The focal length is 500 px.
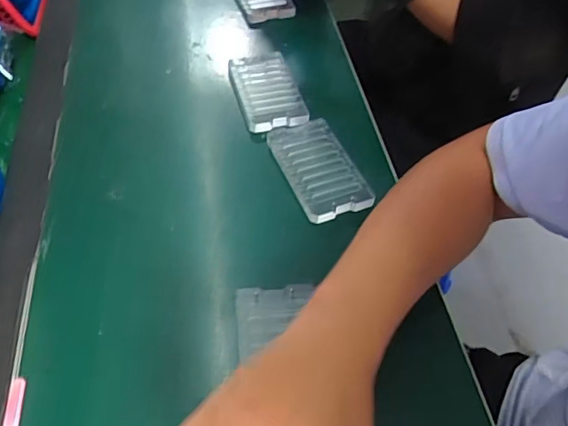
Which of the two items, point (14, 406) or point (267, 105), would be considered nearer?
point (14, 406)

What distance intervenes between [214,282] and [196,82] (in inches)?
11.32

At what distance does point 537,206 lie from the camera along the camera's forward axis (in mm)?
382

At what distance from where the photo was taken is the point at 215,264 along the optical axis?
1.489 ft

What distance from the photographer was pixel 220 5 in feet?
2.415

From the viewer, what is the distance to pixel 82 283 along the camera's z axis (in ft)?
1.408

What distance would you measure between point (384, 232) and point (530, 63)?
1.216ft

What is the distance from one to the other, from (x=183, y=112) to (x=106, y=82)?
0.107 metres

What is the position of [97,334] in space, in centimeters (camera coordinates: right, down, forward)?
(-15.1, 9.8, 40.5)

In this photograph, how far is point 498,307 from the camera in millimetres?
1263

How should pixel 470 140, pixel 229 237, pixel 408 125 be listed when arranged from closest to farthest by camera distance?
1. pixel 470 140
2. pixel 229 237
3. pixel 408 125

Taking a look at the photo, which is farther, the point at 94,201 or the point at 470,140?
the point at 94,201

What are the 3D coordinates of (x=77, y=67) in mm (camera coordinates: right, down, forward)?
(-257, -182, 625)

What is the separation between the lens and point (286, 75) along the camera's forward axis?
0.608 metres

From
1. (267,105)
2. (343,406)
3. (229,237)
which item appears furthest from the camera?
(267,105)

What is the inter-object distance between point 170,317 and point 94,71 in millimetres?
360

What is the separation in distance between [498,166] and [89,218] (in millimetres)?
363

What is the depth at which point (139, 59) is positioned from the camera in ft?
2.090

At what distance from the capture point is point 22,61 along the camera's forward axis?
24.90 inches

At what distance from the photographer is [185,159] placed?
0.531 m

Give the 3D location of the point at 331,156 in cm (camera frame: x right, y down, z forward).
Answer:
(5.0, -5.9, 52.5)

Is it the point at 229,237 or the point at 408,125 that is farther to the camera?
the point at 408,125

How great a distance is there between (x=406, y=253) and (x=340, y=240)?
10.9cm
